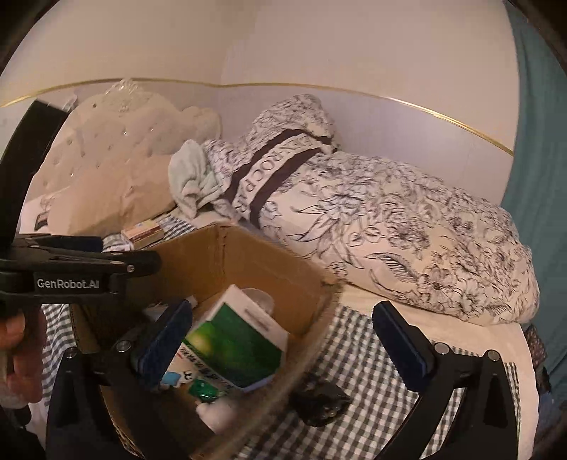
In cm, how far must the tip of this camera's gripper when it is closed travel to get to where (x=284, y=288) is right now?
19.3

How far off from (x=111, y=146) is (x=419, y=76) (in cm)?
174.4

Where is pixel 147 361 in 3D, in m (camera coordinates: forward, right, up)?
(0.061, -0.050, -0.046)

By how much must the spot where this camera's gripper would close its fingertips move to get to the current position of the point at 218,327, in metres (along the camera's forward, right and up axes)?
(0.046, -0.058, -0.042)

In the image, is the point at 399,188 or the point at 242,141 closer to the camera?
the point at 399,188

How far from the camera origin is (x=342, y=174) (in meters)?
0.57

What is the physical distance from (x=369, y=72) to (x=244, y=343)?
1.33 m

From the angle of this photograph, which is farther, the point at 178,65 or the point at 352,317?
the point at 178,65

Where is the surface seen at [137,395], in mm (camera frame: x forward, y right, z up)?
(44, -46, -50)

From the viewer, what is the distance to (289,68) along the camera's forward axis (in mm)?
1114

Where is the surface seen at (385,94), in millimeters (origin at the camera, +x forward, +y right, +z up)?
(895, 548, 769)

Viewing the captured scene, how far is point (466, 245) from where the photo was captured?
0.45 metres

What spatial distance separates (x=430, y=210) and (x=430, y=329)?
0.36 m

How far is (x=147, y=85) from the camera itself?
3.163 ft

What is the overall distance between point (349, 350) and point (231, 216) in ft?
1.72

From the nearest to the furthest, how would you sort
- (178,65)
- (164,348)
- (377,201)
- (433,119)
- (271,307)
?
(164,348) < (271,307) < (377,201) < (433,119) < (178,65)

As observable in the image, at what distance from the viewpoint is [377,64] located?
839mm

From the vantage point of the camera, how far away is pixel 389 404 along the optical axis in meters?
0.23

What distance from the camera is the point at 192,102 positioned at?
132.0 centimetres

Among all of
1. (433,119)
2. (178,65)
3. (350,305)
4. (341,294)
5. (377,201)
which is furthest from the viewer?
(178,65)

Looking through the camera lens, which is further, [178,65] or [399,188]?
[178,65]

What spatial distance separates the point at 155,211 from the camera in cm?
60.3

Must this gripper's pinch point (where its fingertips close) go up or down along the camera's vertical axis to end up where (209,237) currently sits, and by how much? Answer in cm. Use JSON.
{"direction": "up", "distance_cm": 3.7}

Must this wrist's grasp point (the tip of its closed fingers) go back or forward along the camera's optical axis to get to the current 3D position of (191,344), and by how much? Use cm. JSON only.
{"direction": "forward", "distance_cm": 5.1}

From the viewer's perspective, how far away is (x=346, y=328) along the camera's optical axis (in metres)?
0.38

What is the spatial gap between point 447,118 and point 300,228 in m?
1.02

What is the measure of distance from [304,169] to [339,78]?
92.0cm
